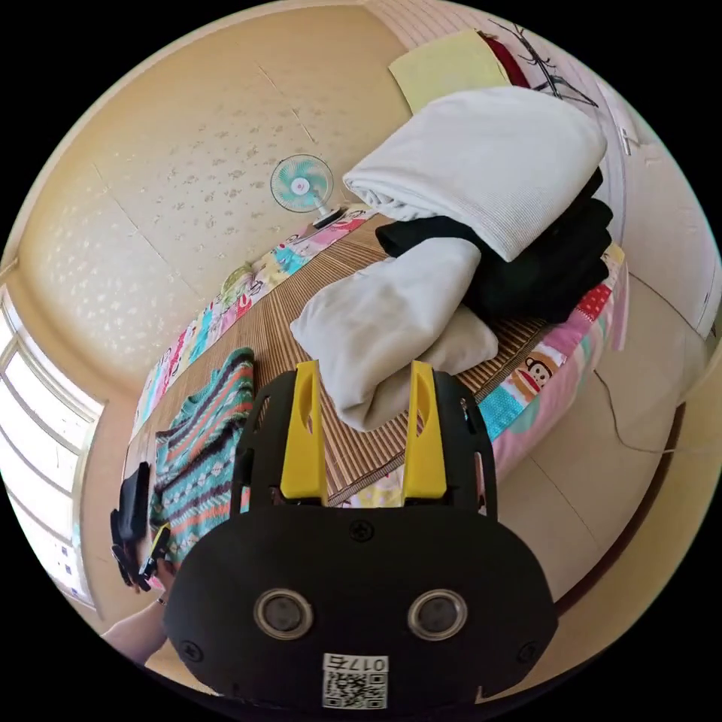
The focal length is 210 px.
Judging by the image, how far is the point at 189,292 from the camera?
1.295m

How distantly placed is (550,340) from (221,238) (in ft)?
6.120

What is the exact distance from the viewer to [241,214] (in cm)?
114.7

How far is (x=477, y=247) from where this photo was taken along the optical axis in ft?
0.770

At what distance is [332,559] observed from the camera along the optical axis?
0.127 ft

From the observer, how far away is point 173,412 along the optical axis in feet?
2.253

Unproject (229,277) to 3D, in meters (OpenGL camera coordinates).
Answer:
(-0.946, 0.656, -1.256)

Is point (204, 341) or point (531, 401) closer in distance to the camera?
point (531, 401)

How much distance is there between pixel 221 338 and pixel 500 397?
1.058m

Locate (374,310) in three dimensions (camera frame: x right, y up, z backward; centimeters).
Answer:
(2.0, 8.7, -30.6)

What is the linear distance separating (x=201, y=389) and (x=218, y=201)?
1.391m

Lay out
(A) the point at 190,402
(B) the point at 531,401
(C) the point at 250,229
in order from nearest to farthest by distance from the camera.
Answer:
(B) the point at 531,401, (A) the point at 190,402, (C) the point at 250,229

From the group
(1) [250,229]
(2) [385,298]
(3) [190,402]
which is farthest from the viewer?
(1) [250,229]

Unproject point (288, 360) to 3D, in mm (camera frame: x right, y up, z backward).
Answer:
(-179, 21, -498)

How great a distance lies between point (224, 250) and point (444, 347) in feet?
5.722

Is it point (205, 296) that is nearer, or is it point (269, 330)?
point (269, 330)

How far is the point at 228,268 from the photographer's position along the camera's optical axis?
53.01 inches

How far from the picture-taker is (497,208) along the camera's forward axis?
0.141m

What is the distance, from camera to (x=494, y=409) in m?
0.241

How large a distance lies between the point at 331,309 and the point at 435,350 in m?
0.195

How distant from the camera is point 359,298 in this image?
0.337 metres

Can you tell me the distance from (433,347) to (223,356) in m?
0.774

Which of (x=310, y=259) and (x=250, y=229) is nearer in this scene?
(x=310, y=259)
